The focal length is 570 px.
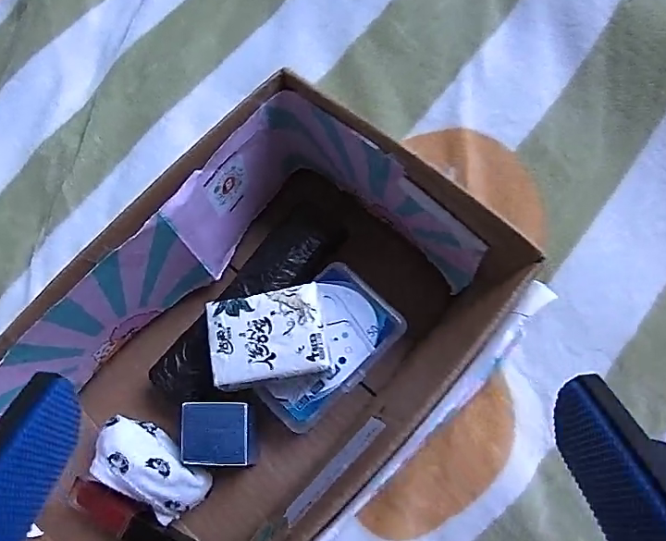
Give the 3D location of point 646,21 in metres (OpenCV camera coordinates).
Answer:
(0.229, -0.173, 0.335)

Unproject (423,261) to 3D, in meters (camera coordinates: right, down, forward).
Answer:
(0.055, -0.005, 0.341)

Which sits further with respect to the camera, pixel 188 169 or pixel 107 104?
pixel 107 104

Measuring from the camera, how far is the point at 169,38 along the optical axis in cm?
39.7

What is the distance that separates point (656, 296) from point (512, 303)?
152mm

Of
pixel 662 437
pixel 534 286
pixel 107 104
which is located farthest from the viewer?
pixel 107 104

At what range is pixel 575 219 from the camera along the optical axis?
13.56 inches

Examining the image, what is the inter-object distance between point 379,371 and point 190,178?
155 mm

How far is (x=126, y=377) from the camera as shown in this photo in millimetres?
340

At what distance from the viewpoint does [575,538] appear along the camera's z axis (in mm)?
299

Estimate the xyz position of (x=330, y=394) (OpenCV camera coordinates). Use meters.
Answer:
(-0.001, 0.068, 0.305)

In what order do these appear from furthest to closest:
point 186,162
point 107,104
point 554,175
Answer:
point 107,104 → point 554,175 → point 186,162

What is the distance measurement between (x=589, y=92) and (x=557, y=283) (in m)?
0.137

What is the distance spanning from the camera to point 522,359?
333 millimetres

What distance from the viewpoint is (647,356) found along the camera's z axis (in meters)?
0.319

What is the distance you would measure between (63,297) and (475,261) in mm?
212

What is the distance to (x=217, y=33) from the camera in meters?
0.395

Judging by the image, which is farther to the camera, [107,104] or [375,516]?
[107,104]

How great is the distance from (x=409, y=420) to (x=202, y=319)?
0.494 ft

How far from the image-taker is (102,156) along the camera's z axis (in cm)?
37.9

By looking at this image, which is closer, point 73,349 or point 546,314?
point 73,349

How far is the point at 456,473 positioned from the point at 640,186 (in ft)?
0.724

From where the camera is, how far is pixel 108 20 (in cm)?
41.0
